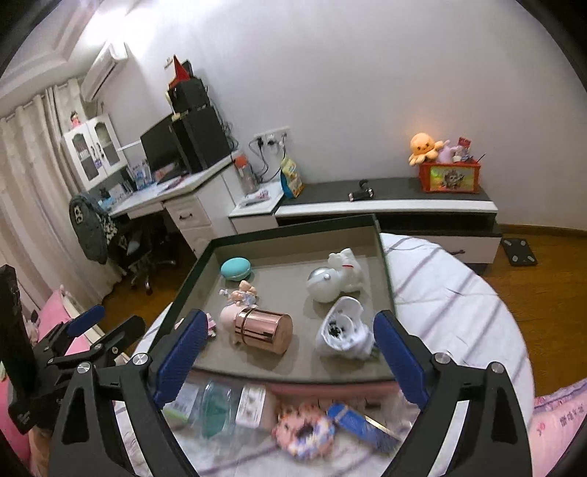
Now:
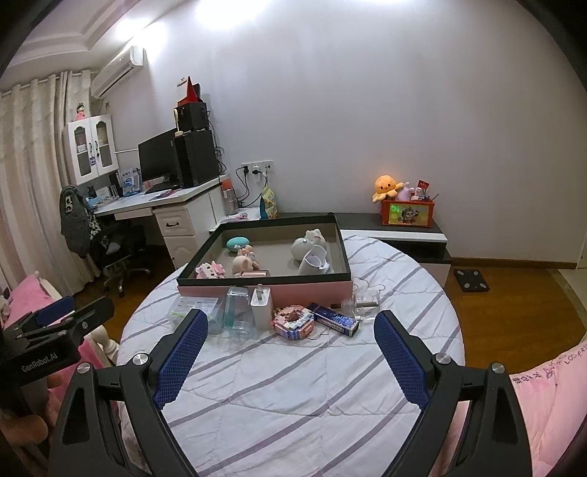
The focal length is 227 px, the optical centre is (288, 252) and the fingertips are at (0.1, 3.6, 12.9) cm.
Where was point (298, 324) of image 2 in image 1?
[309, 447]
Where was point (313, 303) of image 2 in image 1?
[337, 402]
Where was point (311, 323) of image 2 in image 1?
[329, 443]
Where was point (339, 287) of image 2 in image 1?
[380, 385]
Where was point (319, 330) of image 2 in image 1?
[342, 444]
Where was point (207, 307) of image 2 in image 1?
[186, 398]
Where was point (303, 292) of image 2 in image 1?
[322, 390]
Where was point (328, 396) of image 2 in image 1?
out of view
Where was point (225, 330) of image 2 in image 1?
[213, 434]
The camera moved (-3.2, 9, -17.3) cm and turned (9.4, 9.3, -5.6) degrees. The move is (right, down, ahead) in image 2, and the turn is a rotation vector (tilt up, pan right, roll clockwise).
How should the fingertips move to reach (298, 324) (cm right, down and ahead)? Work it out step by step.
Same point in image 1: (309, 447)
Lens distortion: too large to triangulate
Estimated depth ≈ 27.9 cm
Right of the camera ≈ 1.2 cm
Down from the camera ≈ 9.3 cm
From the fingertips = (right, down, depth) - fingertips = (1.2, 9.3, 27.9) - (0.1, 3.6, 12.9) = (1.1, 5.7, 15.0) cm
Between the fingers? no
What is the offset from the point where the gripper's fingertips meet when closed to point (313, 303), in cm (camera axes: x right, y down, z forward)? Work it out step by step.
Same point in image 1: (337, 402)
Lens distortion: too large to triangulate
Estimated depth ≈ 32.2 cm
Right of the camera ≈ 3.5 cm
Down from the camera ≈ 7.4 cm
From the fingertips = (right, down, depth) - fingertips = (3.5, 7.4, 32.2) - (0.1, 3.6, 12.9) = (3.4, 3.8, 19.3) cm
Between the fingers? no
